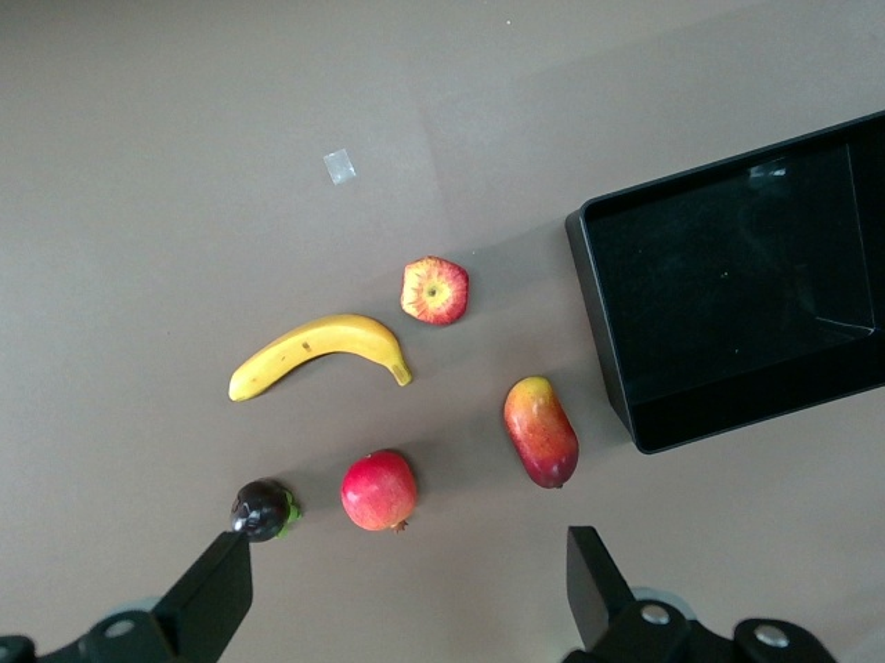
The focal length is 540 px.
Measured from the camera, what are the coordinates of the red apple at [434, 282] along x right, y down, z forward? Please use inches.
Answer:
(-0.4, -2.0, 19.7)
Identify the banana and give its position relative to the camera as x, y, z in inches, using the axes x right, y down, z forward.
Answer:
(-3.8, -0.2, 21.1)
